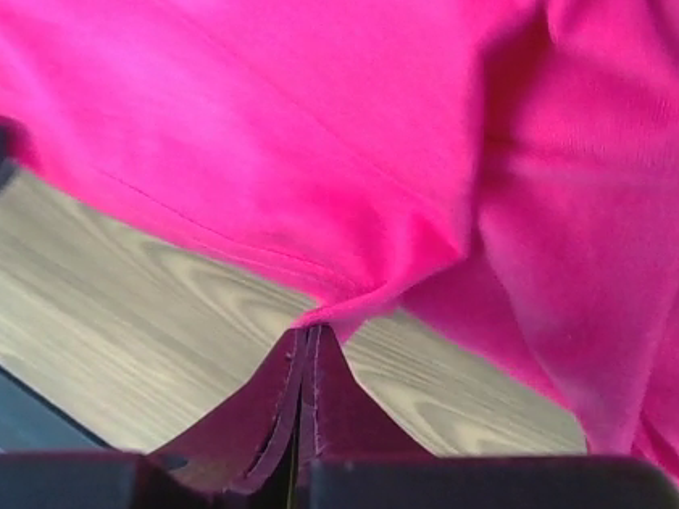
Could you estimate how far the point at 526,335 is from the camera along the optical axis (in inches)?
5.42

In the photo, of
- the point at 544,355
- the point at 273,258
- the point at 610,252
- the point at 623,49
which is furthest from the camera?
the point at 273,258

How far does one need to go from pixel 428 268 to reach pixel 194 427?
2.55 inches

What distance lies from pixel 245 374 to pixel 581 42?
0.582ft

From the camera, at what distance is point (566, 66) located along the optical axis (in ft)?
0.321

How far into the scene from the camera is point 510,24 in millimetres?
94

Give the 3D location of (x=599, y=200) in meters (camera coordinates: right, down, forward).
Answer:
(0.045, -0.009, 0.112)

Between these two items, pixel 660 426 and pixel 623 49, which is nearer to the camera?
pixel 623 49

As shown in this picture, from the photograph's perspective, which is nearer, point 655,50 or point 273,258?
point 655,50

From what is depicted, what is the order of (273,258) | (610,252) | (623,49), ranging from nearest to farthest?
(623,49) < (610,252) < (273,258)

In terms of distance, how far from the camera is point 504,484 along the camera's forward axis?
33 millimetres

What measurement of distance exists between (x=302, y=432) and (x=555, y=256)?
0.063m

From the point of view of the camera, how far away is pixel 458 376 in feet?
0.586

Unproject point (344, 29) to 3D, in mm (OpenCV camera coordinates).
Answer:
(1, -39, 109)

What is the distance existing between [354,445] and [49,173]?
147 millimetres

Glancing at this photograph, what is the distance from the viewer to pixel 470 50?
0.098 meters

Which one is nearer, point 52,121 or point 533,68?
point 533,68

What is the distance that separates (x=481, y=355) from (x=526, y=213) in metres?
0.048

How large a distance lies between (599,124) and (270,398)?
2.65 inches

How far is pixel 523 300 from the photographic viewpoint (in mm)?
131

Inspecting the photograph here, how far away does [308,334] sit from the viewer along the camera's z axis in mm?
138

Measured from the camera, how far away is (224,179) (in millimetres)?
160

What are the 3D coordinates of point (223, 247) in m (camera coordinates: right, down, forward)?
(-0.031, -0.002, 0.170)
